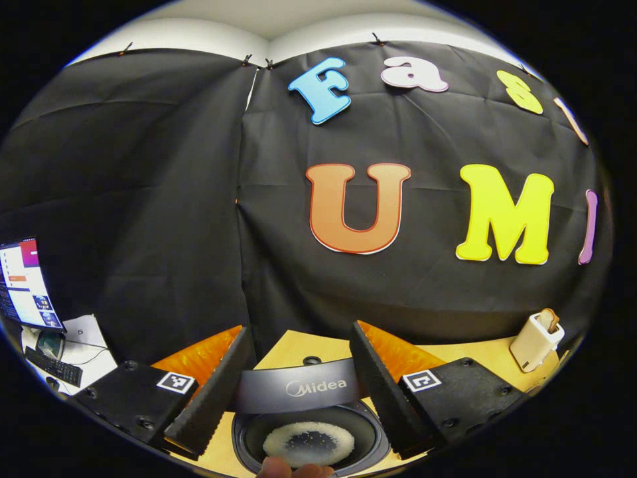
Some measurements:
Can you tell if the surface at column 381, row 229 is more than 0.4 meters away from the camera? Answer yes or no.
yes

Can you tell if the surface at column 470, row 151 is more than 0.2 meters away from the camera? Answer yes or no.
yes

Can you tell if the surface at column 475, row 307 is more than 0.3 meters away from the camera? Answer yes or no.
yes

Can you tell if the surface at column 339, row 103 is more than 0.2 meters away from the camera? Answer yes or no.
yes

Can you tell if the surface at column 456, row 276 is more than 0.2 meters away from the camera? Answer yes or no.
yes

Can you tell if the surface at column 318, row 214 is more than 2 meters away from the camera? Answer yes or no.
no

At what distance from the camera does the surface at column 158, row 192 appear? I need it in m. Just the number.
0.523

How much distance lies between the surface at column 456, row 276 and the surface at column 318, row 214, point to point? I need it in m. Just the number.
0.447

